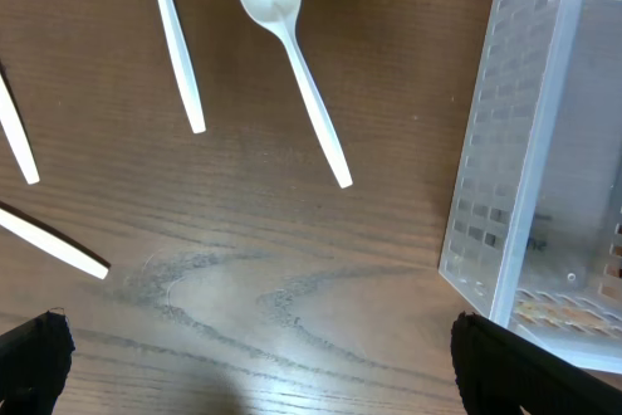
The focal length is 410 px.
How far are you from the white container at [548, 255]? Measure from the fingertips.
26.4 centimeters
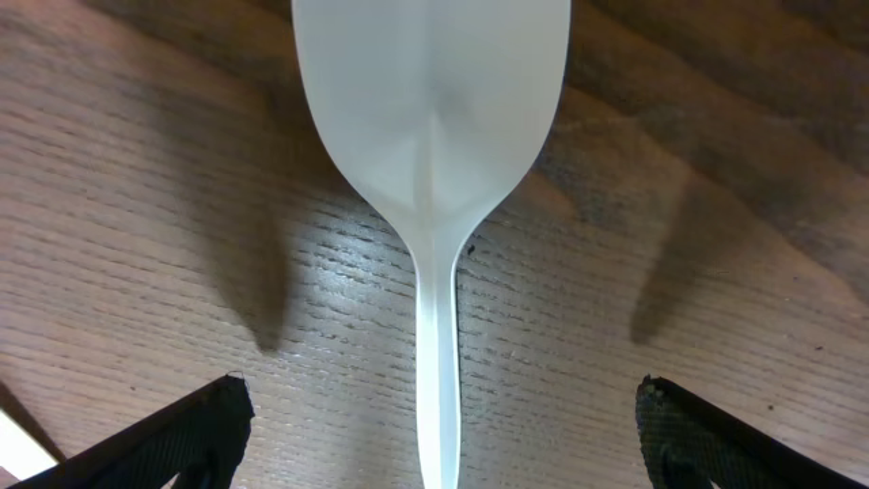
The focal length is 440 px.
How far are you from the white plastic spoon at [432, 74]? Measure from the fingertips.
6.6 centimeters
